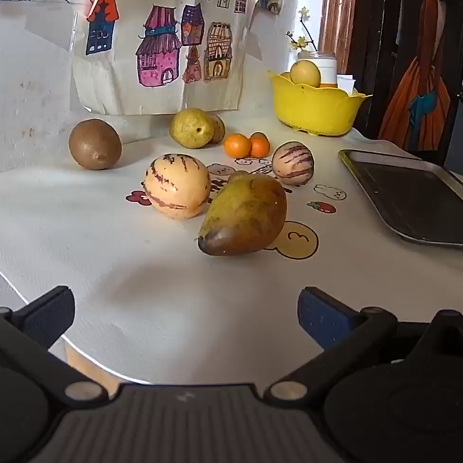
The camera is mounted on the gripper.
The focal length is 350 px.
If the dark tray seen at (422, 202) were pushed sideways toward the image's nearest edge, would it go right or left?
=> right
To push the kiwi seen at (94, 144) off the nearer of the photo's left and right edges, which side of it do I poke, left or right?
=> right
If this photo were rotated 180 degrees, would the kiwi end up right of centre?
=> yes
